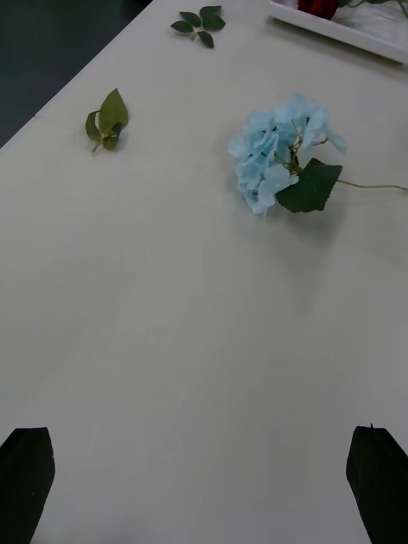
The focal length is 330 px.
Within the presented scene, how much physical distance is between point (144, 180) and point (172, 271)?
0.149 m

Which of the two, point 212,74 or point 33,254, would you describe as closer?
point 33,254

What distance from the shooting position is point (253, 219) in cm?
46.6

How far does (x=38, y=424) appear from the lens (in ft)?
1.066

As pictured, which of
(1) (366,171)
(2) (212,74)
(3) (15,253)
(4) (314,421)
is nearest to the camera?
(4) (314,421)

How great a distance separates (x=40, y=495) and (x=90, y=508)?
263mm

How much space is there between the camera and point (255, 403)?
35.8 cm

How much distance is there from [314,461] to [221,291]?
208 millimetres

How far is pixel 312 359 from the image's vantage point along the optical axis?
15.24 inches

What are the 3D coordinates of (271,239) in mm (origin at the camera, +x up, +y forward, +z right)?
(45, 455, 95)

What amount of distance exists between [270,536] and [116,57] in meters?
0.724

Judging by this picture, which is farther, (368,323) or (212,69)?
(212,69)

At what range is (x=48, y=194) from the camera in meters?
0.444

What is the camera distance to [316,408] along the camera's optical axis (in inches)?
14.31

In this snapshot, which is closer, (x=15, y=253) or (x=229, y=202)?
(x=15, y=253)

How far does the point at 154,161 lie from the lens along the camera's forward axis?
0.491 metres

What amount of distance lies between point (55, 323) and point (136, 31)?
0.579 meters

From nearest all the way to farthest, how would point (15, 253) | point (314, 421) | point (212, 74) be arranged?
point (314, 421) < point (15, 253) < point (212, 74)

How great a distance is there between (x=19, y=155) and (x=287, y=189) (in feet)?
1.229

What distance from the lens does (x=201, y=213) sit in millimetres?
460

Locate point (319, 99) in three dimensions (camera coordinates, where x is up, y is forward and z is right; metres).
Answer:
(0.318, 0.605, 0.214)

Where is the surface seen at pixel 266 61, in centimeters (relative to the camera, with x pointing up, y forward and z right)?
(40.8, 63.8, 12.4)

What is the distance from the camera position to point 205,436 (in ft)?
1.109
